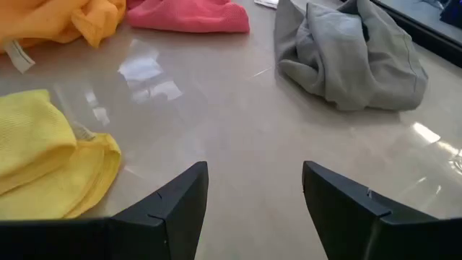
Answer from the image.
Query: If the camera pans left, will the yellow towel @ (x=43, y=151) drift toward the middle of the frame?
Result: yes
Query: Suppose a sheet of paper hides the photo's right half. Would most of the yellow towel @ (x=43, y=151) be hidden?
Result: no
